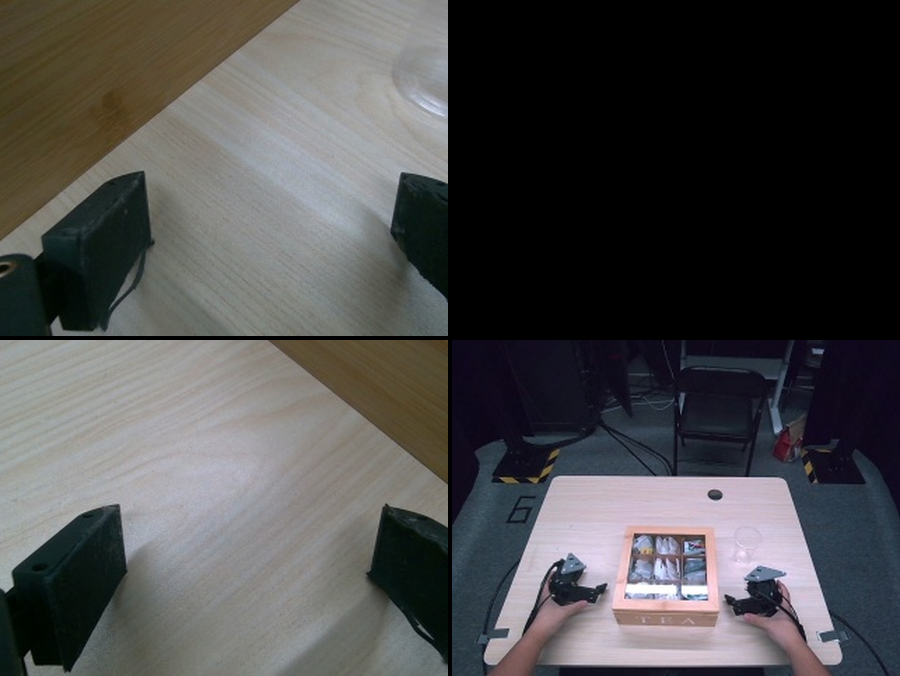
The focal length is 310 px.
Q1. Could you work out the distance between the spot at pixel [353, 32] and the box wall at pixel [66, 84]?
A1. They're about 13.1 cm apart.

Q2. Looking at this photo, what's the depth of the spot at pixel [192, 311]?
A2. It's about 9.0 cm away.

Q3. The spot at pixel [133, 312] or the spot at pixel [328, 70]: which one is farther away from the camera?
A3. The spot at pixel [328, 70] is more distant.

